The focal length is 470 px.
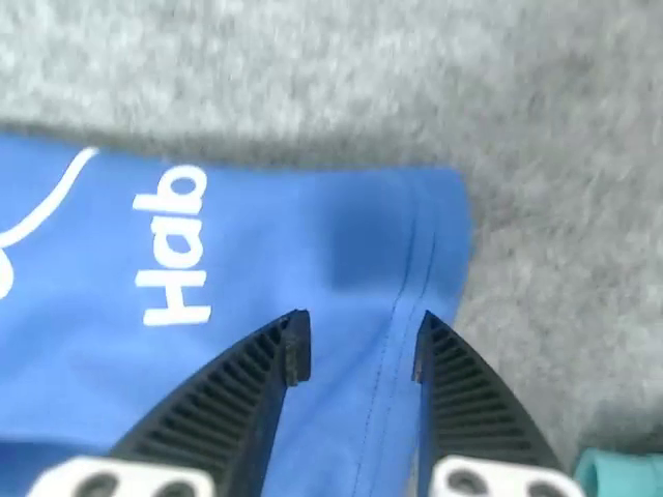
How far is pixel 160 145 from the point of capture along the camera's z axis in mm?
146

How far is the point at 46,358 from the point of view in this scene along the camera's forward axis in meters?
0.15

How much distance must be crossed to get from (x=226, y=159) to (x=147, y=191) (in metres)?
0.03

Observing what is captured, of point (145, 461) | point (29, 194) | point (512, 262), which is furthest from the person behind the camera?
point (512, 262)

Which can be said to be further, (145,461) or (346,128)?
(346,128)

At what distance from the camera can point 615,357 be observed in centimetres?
16.8

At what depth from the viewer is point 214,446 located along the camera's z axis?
8.3 cm

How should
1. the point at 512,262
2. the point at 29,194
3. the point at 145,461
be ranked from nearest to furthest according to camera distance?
the point at 145,461 → the point at 29,194 → the point at 512,262

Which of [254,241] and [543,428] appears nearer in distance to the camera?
[254,241]

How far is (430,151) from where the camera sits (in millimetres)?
147

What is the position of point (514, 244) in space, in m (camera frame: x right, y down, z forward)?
(0.058, -0.001, 0.156)

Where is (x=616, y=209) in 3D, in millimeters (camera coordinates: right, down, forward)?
(89, -13, 152)

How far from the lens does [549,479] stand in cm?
7.4

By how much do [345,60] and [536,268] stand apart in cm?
9.2

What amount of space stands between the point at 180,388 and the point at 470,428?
0.06m

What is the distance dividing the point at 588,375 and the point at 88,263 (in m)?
0.17

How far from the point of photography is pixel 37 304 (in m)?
0.14

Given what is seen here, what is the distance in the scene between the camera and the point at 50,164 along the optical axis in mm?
136

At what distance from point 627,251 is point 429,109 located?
82mm

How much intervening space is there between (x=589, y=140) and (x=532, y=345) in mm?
72

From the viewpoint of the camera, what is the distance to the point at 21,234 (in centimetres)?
13.9

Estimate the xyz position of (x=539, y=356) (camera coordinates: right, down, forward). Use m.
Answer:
(0.071, 0.039, 0.168)

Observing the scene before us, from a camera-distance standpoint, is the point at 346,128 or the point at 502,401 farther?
the point at 346,128
